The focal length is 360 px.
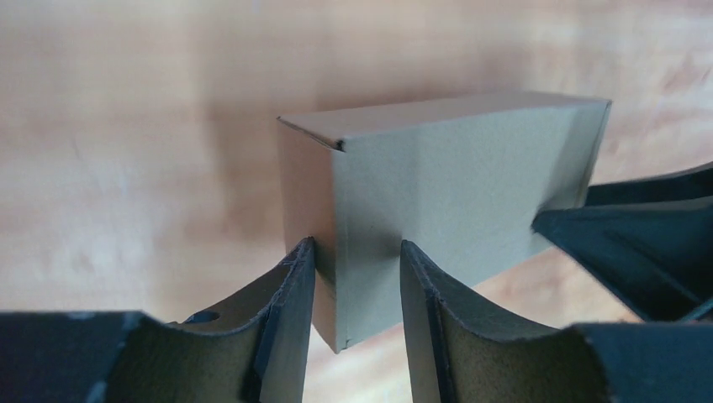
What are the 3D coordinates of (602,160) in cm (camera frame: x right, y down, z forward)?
(23.1, -4.3, 34.8)

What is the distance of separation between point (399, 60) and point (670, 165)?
35.4cm

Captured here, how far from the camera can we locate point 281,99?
8.54 inches

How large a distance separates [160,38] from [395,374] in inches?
10.80

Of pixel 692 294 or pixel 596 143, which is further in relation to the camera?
pixel 596 143

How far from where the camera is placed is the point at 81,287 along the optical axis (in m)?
0.190

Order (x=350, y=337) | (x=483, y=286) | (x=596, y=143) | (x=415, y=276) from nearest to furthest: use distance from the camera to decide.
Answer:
(x=415, y=276) < (x=350, y=337) < (x=596, y=143) < (x=483, y=286)

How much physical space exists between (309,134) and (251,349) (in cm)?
9.2

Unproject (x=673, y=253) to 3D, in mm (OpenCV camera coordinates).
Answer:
(150, 24, 174)

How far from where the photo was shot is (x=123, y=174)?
0.623 feet

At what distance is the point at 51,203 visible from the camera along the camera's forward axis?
0.588 feet

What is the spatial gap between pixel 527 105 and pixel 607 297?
314mm

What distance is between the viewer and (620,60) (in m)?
0.336

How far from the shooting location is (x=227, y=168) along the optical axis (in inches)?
8.29

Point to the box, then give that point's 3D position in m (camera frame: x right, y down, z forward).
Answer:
(462,185), at (0.044, -0.009, 0.158)

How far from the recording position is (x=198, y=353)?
1.72 inches

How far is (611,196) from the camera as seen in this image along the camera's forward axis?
8.86 inches
